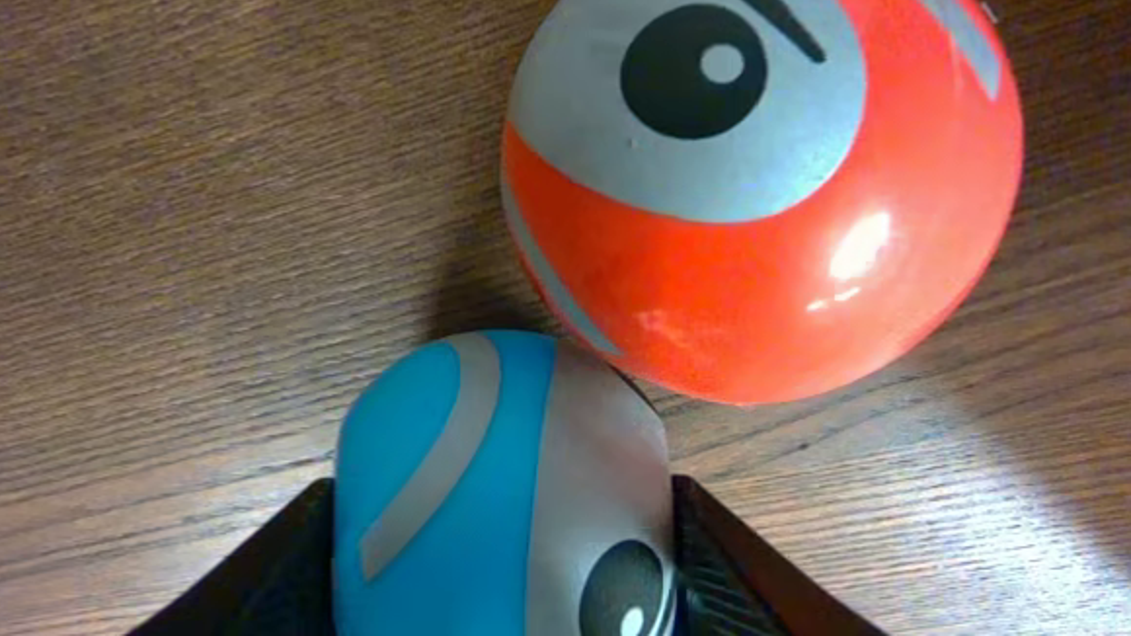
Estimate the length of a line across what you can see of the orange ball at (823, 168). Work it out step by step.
Real size ≈ 5.2 cm
Edges: (502, 168), (1020, 168)
Apparent size = 1020 − 502 = 518 px
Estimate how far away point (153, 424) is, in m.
0.14
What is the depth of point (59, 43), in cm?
11.7
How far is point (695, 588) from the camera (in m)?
0.08
